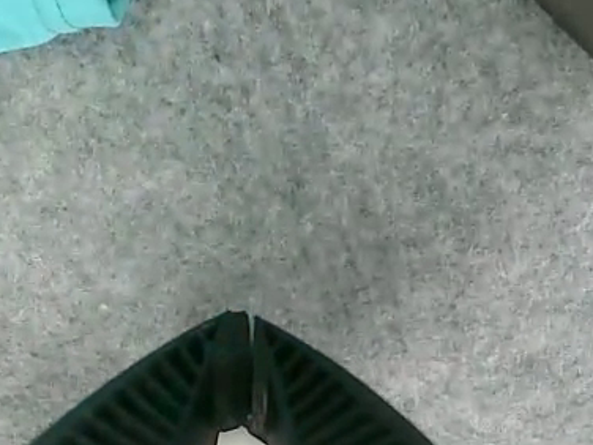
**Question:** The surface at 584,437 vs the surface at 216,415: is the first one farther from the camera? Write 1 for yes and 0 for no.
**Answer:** 1

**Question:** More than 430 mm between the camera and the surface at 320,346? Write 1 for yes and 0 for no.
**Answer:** 0

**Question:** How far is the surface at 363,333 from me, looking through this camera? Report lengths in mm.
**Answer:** 235 mm

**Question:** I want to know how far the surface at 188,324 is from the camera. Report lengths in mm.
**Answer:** 230 mm

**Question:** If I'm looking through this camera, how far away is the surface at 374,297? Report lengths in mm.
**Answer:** 229 mm

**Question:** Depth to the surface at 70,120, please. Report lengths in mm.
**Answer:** 207 mm

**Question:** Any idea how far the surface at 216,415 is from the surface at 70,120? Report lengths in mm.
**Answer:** 119 mm

